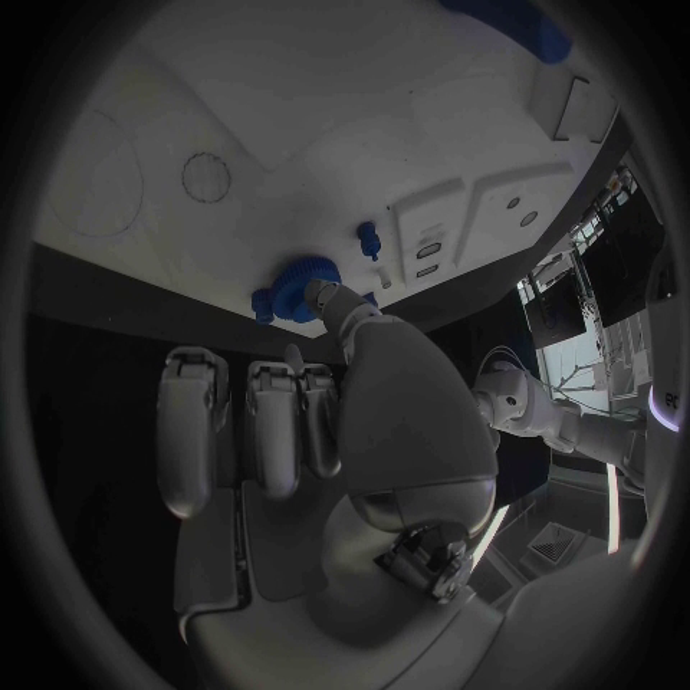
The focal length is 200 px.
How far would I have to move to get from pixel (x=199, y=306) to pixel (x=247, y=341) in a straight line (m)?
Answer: 0.115
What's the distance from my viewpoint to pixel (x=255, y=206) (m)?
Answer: 0.087
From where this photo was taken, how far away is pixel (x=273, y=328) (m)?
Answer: 0.247
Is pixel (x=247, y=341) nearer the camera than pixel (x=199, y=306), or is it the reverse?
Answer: pixel (x=199, y=306)
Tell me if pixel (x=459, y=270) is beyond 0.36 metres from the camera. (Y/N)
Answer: N
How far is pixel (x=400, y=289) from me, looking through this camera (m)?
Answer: 0.241
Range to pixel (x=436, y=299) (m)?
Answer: 0.325
